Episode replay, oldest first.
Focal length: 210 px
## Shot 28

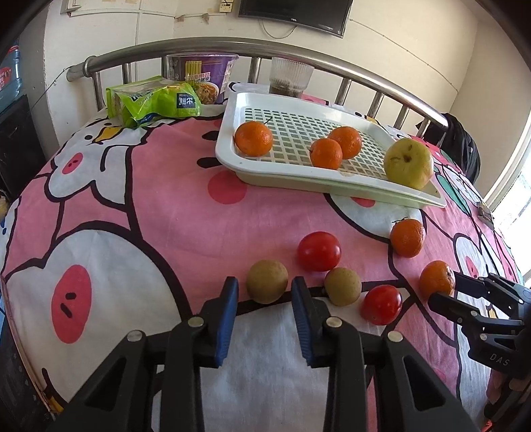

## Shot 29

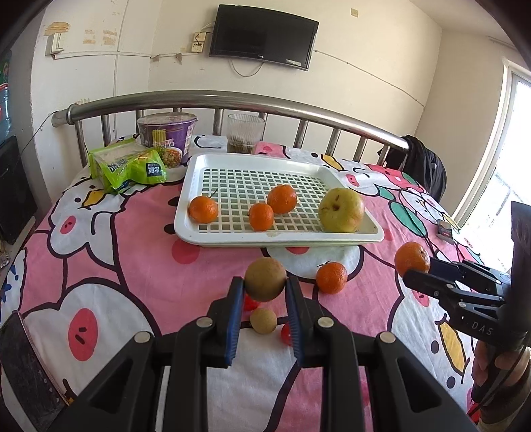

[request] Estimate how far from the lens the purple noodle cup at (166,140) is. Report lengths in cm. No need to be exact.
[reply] About 35cm.
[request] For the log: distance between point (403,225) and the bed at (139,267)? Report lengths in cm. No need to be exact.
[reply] About 52cm.
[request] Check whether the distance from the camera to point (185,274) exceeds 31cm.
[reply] No.
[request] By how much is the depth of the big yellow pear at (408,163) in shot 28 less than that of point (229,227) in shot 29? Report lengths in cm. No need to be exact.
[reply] 8cm.
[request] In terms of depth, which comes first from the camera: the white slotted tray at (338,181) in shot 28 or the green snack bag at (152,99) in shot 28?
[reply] The white slotted tray.
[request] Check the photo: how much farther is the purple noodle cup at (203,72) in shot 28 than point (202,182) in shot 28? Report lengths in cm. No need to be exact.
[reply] About 9cm.
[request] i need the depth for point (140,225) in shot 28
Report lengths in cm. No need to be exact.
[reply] About 14cm.
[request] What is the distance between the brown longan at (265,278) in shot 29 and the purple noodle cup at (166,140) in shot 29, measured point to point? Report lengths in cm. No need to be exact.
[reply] About 36cm.
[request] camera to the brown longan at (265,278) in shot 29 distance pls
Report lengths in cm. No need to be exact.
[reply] About 11cm.
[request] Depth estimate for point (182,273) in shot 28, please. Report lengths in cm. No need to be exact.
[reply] About 13cm.
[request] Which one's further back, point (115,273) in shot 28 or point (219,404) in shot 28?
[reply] Point (115,273) in shot 28.
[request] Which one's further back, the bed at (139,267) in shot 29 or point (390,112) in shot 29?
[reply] Point (390,112) in shot 29.
